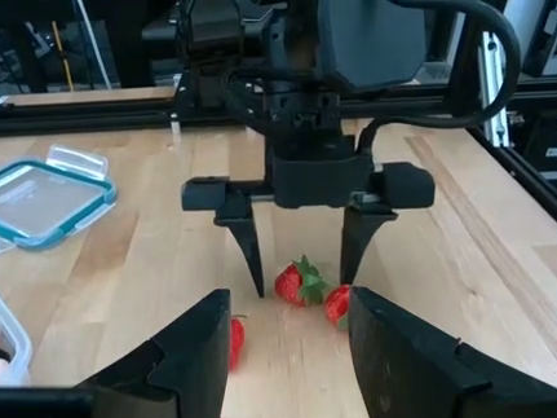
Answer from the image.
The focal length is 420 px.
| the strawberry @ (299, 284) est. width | 0.034 metres |
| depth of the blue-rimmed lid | 0.463 metres |
